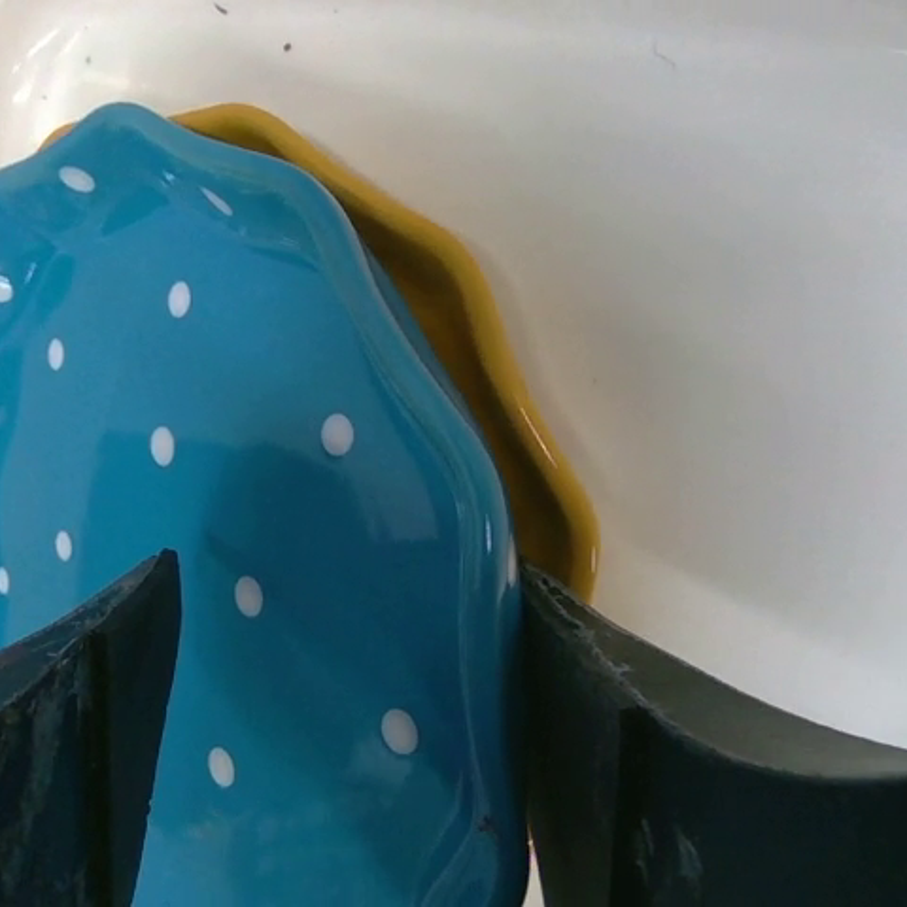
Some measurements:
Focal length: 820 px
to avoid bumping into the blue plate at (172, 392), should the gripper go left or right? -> right
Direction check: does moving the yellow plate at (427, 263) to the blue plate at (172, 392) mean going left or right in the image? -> left
